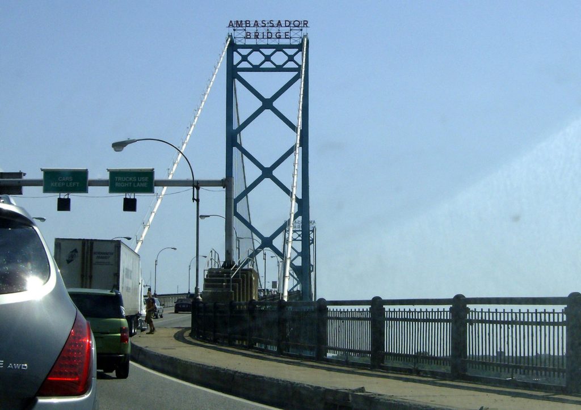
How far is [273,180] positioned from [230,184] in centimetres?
2087

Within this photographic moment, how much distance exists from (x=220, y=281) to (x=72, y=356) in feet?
119

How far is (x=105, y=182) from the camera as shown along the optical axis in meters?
35.2

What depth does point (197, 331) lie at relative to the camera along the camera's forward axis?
2530 cm

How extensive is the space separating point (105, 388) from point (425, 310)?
5.09m

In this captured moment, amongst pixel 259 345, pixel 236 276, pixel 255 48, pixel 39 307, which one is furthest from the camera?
pixel 255 48

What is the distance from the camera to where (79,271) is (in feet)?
84.5

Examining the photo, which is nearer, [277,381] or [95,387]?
[95,387]

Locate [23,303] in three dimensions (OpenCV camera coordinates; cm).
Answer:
(-119, 44, 346)

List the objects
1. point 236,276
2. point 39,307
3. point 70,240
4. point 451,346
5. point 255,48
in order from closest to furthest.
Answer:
point 39,307, point 451,346, point 70,240, point 236,276, point 255,48

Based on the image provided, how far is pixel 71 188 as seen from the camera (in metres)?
35.9

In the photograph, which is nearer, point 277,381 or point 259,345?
point 277,381

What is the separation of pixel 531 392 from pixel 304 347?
264 inches

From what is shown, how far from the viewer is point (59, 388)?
352cm

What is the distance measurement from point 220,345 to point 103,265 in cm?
681

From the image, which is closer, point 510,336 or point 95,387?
point 95,387

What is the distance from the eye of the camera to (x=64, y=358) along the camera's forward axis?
356cm

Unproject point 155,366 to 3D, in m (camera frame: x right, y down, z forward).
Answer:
(-2.85, 3.40, 16.33)

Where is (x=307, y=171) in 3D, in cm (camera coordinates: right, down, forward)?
(119, -237, 5506)

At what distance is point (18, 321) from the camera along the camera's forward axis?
134 inches

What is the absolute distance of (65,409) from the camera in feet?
11.5

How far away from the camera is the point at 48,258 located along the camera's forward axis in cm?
380

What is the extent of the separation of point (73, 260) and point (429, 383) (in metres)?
17.5
